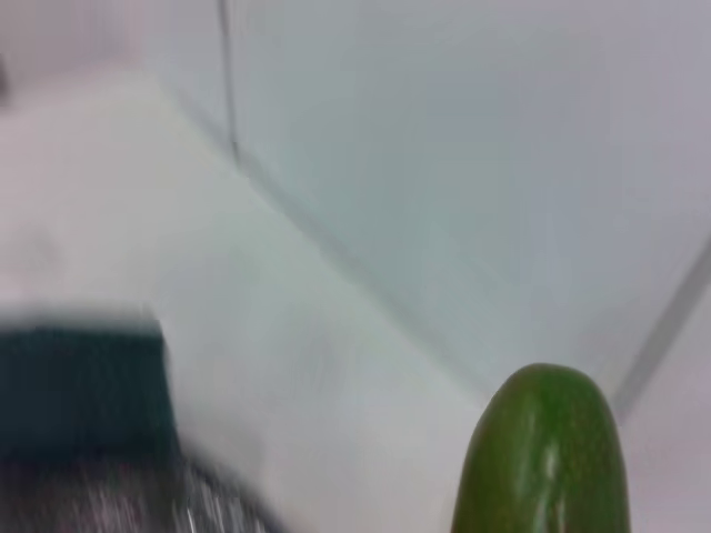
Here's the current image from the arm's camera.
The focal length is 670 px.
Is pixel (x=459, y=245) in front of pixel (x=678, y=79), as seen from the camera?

nope

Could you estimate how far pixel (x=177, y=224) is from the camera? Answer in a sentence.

The picture puts pixel (x=177, y=224) at a depth of 0.628 meters.

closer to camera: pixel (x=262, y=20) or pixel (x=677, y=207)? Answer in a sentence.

Looking at pixel (x=262, y=20) and pixel (x=677, y=207), what sits nearer the lens is pixel (x=677, y=207).

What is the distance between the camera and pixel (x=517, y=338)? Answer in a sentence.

Pixel (x=517, y=338) appears at a camera distance of 0.378 meters.

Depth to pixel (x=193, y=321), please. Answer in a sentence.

The distance between the camera and pixel (x=193, y=321) comes out to 0.548 meters.

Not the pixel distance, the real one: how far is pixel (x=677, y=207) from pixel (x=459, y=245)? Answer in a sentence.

The real-world distance between pixel (x=677, y=207) and pixel (x=459, y=245) is approximately 0.126 meters.

